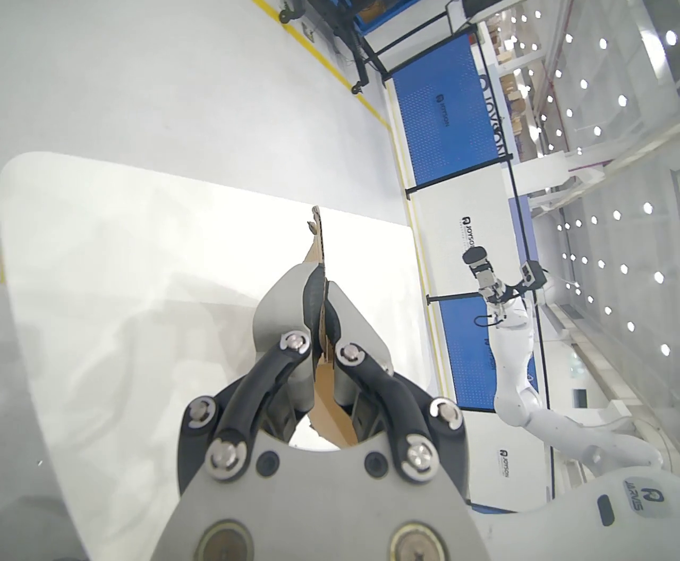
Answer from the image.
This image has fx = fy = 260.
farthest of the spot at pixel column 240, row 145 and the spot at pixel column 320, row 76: The spot at pixel column 320, row 76
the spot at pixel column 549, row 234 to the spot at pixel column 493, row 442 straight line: 4.56 m
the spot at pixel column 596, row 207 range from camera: 4.46 m
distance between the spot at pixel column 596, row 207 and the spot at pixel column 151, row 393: 6.97 m
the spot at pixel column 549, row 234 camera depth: 5.19 m
